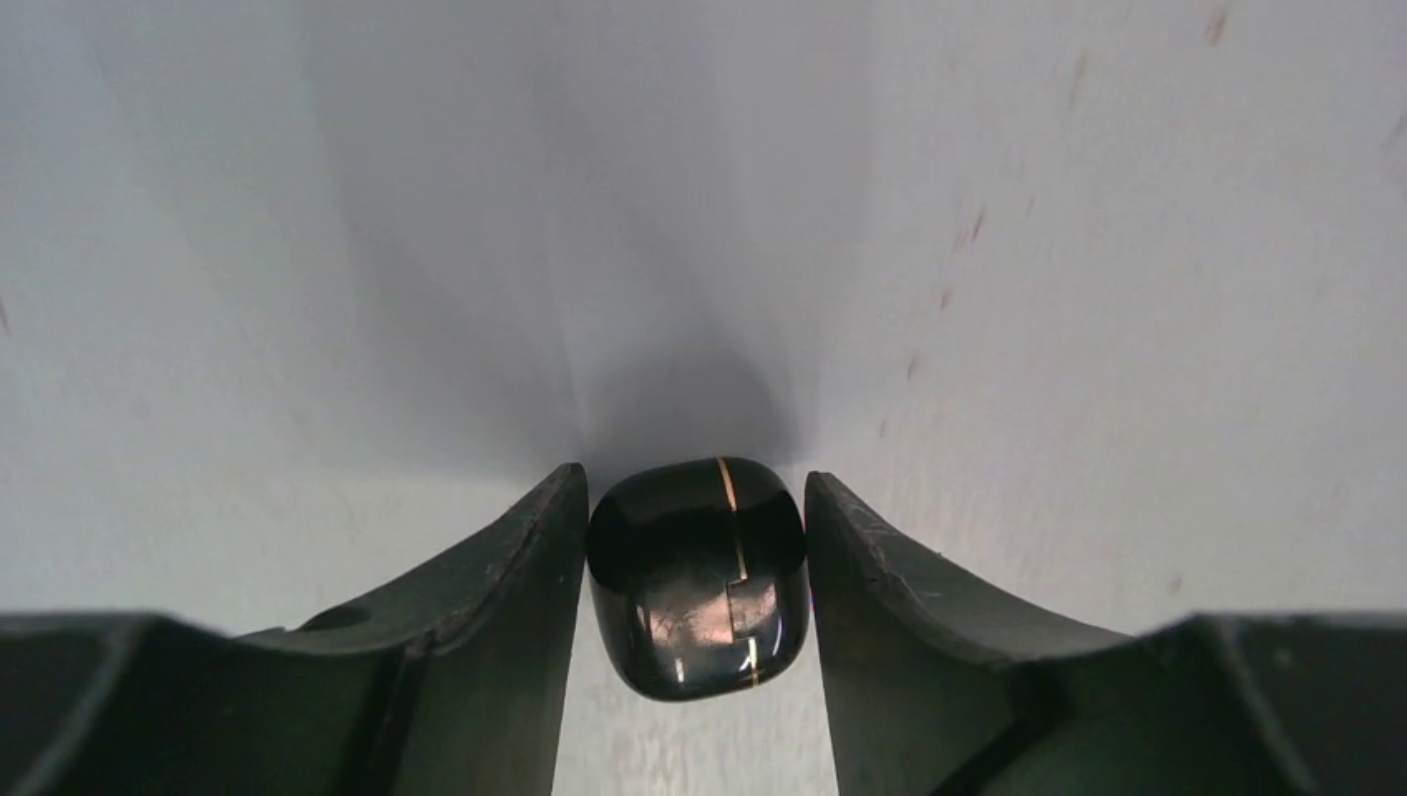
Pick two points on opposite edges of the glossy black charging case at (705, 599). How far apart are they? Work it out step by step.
Physical size ≈ 4.5 cm
Edges: (680, 465), (723, 693)
Apparent size = sqrt((723 - 680)^2 + (693 - 465)^2) = 232 px
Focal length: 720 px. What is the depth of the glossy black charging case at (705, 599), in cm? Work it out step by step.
Distance from the camera = focal length * physical size / apparent size = 720 * 4.5 / 232 = 14.0 cm
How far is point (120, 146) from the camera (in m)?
0.116
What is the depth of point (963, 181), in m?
0.140
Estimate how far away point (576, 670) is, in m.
0.170
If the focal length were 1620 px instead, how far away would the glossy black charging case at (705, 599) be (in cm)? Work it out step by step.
Distance from the camera = focal length * physical size / apparent size = 1620 * 4.5 / 232 = 31.4 cm
